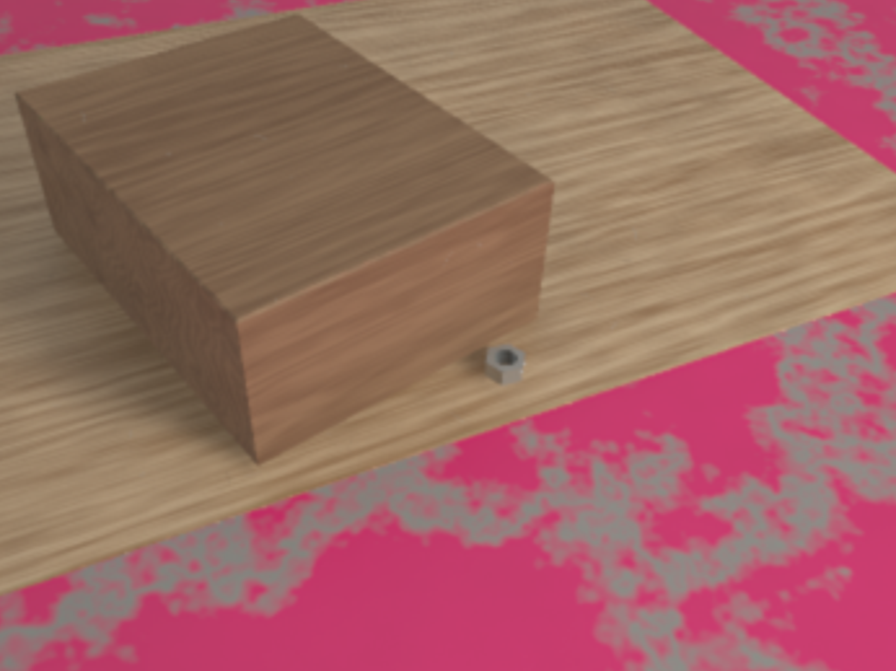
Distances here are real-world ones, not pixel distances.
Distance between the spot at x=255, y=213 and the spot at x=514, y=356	101 mm
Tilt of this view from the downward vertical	48°
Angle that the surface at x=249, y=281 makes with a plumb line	90°
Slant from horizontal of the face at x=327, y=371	90°
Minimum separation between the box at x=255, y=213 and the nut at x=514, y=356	6 mm
